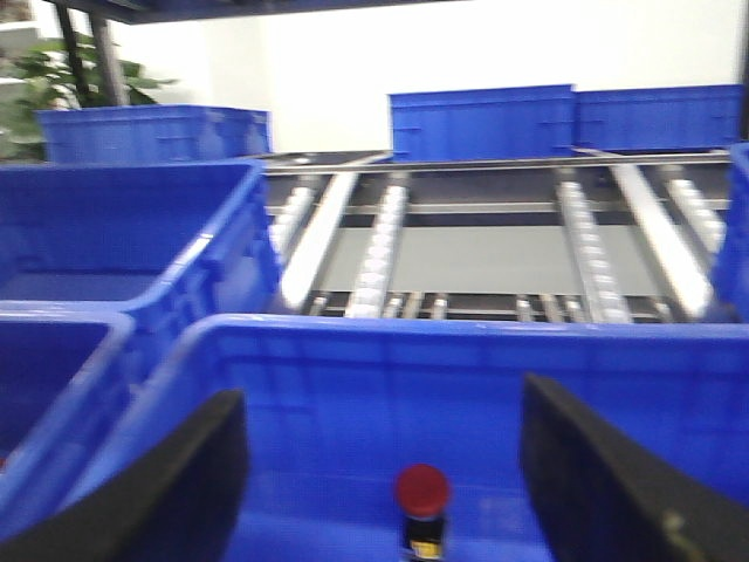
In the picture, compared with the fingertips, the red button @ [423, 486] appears lower.
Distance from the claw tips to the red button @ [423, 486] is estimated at 30.3 cm.
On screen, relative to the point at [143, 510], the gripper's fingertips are higher.
